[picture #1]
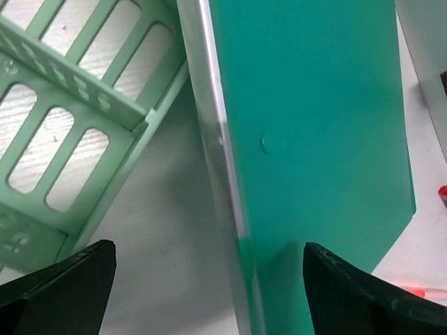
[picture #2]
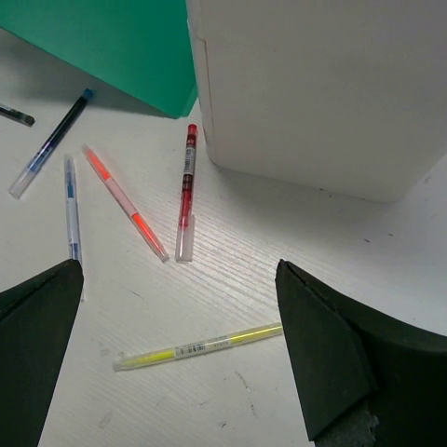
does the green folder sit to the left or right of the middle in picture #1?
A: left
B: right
B
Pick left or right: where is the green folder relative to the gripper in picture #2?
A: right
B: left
B
